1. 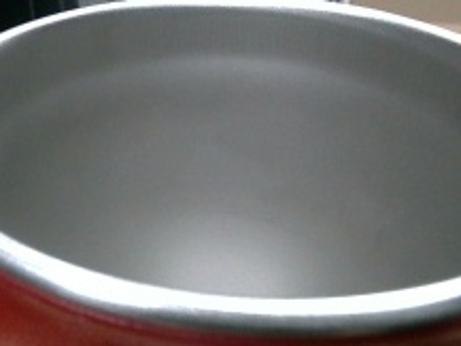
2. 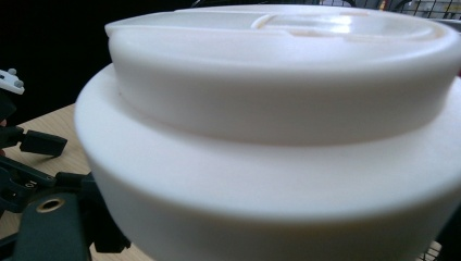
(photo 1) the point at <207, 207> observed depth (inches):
5.4
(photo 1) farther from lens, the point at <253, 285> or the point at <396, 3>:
point at <396, 3>
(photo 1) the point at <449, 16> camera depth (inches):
52.2
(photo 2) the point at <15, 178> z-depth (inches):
6.7
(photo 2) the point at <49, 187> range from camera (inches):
7.3
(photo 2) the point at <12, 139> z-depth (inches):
9.2
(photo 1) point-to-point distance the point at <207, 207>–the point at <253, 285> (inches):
1.0
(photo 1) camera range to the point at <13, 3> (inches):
45.7
